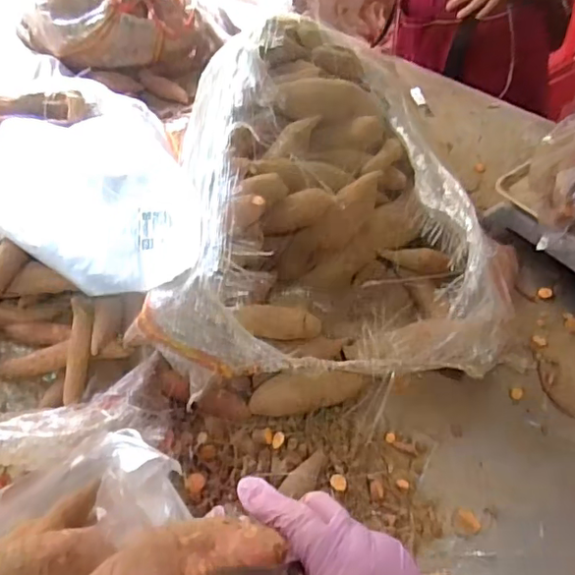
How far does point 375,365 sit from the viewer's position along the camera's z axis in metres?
0.67

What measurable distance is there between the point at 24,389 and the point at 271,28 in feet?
2.06

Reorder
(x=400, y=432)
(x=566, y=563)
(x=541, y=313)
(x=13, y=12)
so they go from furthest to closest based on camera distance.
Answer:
(x=13, y=12), (x=541, y=313), (x=400, y=432), (x=566, y=563)

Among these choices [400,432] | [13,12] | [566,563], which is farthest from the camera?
[13,12]

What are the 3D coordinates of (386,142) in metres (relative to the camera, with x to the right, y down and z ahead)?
(0.146, -0.213, 0.833)

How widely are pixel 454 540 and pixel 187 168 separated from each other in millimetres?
577

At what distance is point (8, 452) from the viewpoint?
23.86 inches

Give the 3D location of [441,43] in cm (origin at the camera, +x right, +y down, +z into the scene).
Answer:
(33.6, -53.1, 123.6)

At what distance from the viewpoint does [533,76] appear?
1240 mm

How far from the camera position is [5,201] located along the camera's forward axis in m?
0.79

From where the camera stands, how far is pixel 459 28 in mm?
1195

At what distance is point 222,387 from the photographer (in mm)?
697

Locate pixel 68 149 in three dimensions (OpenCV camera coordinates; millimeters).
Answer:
(-315, -198, 822)

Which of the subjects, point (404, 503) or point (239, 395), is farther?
point (239, 395)

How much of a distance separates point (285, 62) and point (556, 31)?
2.079ft

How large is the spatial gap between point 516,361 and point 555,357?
0.207 feet

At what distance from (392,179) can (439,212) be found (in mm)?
123

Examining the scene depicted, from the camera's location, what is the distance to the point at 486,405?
721 mm

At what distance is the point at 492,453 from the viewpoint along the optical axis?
2.237 ft

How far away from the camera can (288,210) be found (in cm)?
75.8

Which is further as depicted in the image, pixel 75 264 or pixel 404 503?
pixel 75 264

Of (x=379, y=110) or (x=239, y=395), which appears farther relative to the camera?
(x=379, y=110)

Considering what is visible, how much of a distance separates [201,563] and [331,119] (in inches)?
27.13
